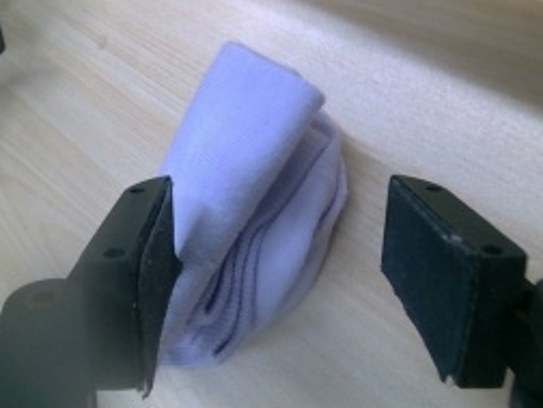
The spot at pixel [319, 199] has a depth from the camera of 13 cm.
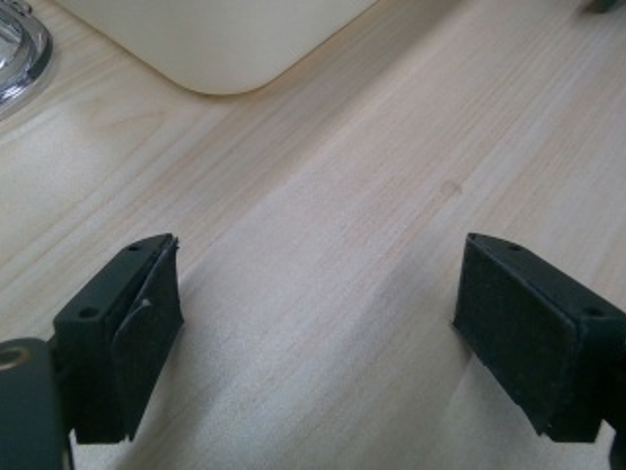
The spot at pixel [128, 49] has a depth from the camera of 15 cm.
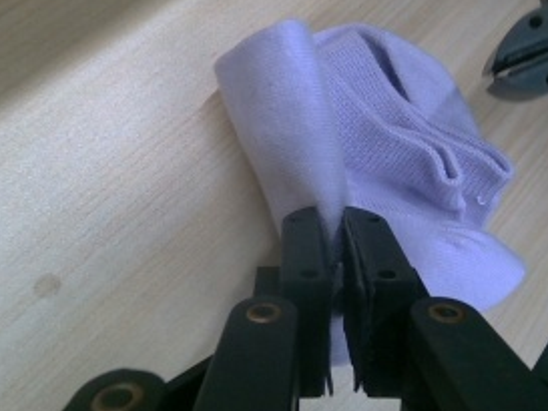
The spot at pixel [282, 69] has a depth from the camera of 9 cm.
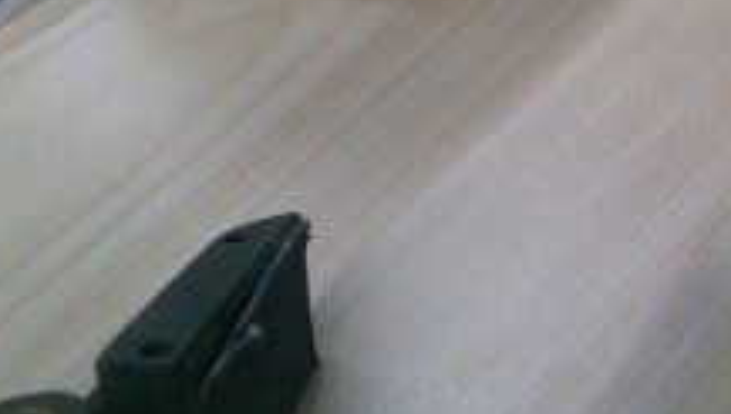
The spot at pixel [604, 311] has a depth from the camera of 10 cm.
